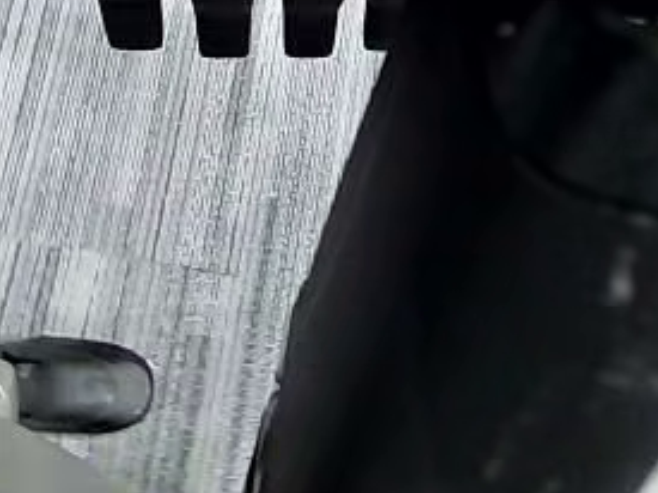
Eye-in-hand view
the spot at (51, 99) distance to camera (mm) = 598
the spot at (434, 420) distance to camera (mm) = 64
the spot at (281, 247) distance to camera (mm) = 633
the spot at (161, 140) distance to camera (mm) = 616
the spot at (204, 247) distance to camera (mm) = 618
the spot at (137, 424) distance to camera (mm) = 593
